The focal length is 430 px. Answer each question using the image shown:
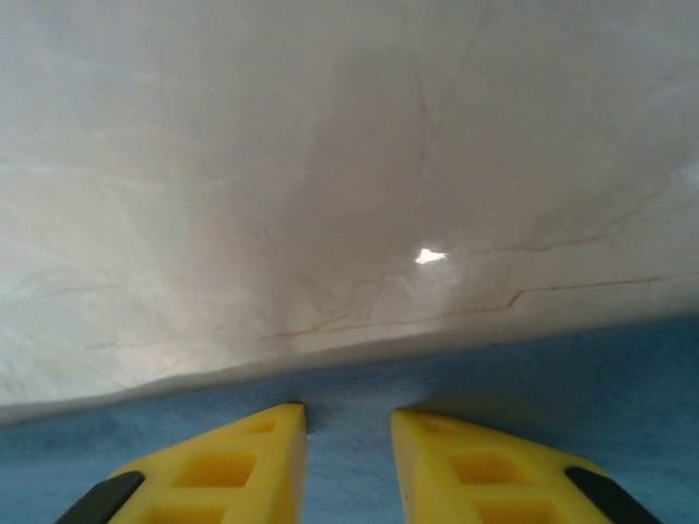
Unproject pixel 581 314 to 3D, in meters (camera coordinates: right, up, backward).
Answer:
(0.036, -0.008, -0.064)

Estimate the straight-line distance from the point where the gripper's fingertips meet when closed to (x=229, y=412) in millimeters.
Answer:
30

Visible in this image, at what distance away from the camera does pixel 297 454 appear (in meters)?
0.080

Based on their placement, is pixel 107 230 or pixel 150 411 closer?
pixel 107 230

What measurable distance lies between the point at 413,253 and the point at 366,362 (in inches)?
1.11

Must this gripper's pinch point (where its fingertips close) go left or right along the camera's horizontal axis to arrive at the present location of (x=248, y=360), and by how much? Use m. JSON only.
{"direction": "left", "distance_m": 0.022}

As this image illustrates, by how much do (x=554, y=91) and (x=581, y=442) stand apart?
67 mm

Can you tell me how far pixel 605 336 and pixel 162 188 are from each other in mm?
73

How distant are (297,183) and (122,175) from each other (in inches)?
1.21

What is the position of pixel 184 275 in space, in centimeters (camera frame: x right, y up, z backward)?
(-3.1, -0.2, -8.2)

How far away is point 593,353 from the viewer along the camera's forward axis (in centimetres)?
6.7

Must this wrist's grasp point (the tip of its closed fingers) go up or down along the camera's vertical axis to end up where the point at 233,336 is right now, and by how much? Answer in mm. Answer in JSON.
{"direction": "up", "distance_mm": 20}

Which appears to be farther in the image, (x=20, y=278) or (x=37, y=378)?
(x=37, y=378)

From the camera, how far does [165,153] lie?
6.6 centimetres

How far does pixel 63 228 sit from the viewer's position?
82 mm

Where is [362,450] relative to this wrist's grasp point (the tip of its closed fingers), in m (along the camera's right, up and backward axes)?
(0.003, -0.008, -0.007)

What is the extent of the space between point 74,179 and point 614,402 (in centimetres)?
10.0

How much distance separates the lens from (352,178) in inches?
2.37

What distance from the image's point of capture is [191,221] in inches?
2.86

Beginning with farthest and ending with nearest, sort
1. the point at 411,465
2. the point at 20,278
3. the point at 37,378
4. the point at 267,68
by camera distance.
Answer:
the point at 37,378
the point at 20,278
the point at 411,465
the point at 267,68

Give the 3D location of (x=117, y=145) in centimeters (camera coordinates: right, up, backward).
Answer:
(-3.6, 1.9, -6.7)

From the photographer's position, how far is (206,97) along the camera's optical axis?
5.8cm

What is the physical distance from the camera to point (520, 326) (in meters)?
0.068

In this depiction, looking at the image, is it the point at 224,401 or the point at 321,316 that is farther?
the point at 224,401

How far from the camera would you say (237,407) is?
100mm

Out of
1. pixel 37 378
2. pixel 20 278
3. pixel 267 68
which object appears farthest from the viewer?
pixel 37 378

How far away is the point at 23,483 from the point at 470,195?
19.4 centimetres
